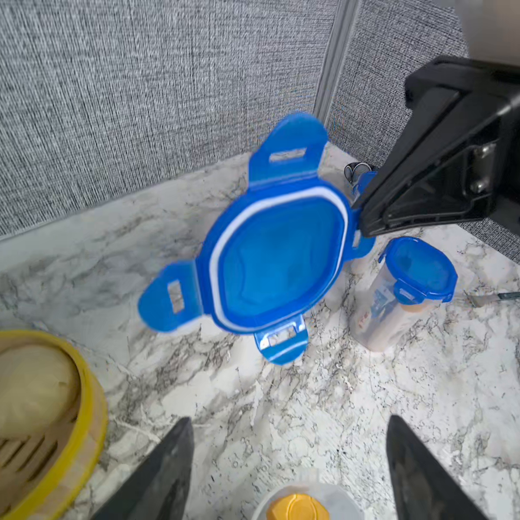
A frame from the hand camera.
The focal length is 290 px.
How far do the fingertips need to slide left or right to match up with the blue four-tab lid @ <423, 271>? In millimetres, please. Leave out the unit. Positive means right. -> +157
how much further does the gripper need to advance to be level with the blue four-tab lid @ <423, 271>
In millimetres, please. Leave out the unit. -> 227
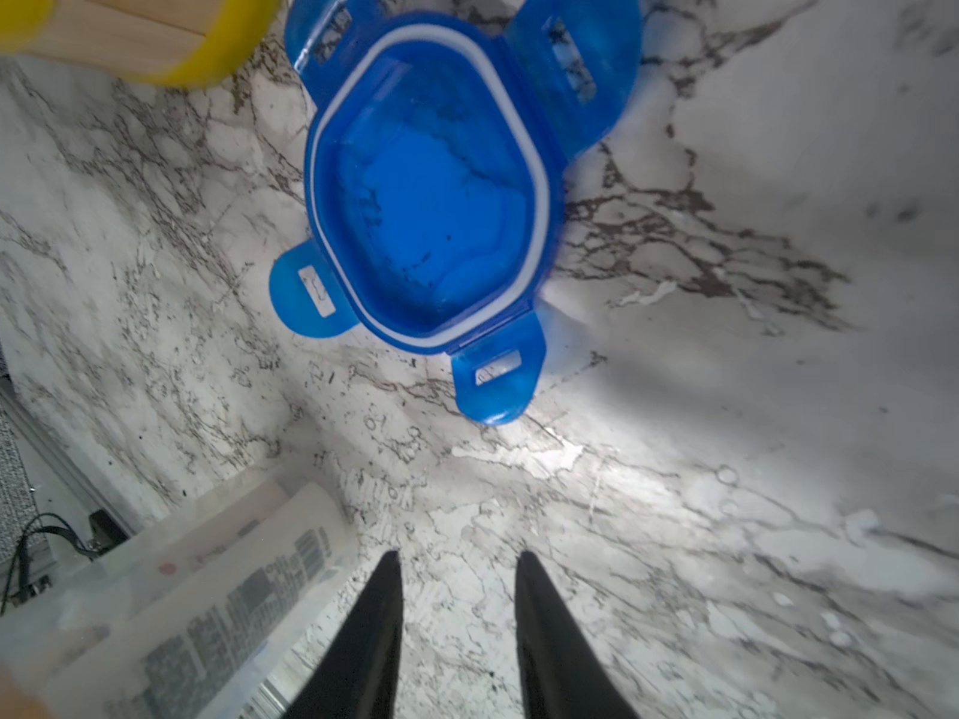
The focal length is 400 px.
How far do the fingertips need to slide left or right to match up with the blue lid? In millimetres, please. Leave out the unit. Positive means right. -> -2
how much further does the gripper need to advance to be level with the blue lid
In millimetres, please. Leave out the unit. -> 60
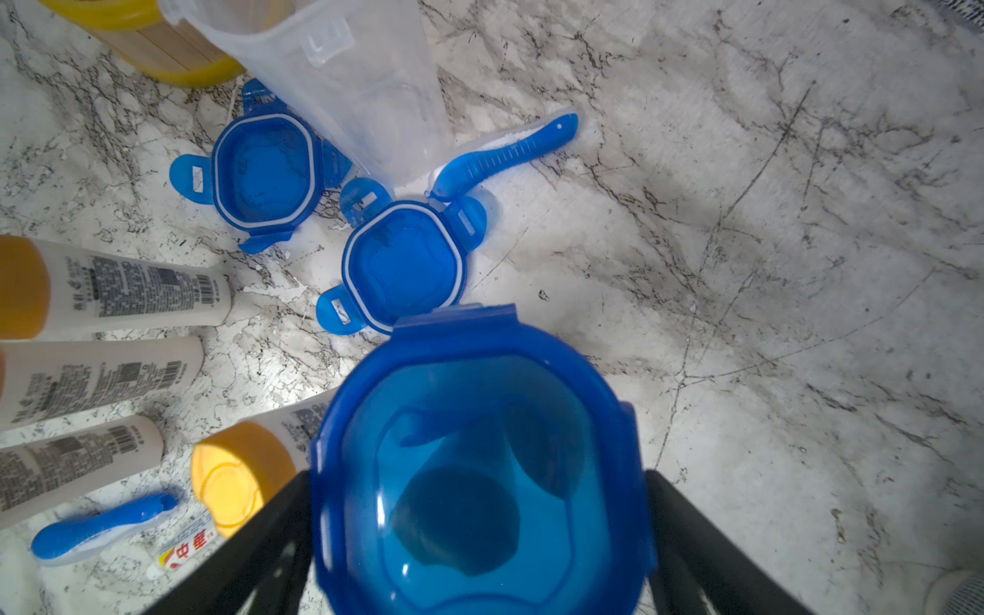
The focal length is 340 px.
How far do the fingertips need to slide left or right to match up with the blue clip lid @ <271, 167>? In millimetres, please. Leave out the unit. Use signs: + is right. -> -156
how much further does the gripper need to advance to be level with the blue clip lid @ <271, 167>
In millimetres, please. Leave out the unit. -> 204
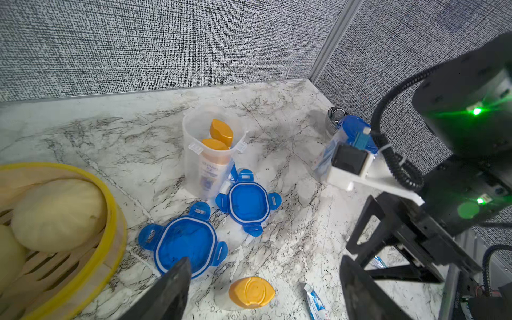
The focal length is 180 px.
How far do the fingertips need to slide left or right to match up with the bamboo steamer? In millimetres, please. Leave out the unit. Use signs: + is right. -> -210
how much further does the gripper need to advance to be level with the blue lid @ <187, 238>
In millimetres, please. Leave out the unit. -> 131
